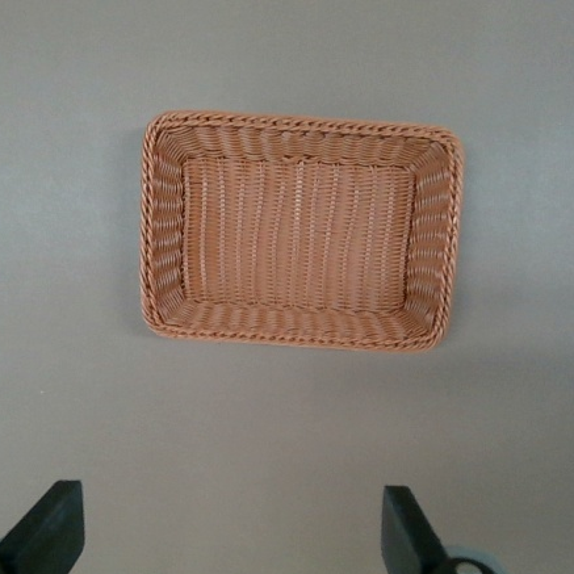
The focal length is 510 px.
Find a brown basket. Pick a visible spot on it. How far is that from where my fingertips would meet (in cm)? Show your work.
Where the fingertips would meet: pixel (233, 513), depth ≈ 16.4 cm
Brown basket: pixel (294, 230), depth ≈ 61.2 cm
Ahead = object depth − fingertip depth = 61.2 − 16.4 = 44.8 cm
Right of the fingertips ≈ 4.6 cm
Down from the fingertips ≈ -17.1 cm
Straight-line distance = √(ahead² + right² + down²) = √(44.8² + 4.6² + (-17.1)²) = 48.2 cm
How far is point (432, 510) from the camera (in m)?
0.668
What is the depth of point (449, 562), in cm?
11.3
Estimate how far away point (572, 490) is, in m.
0.663
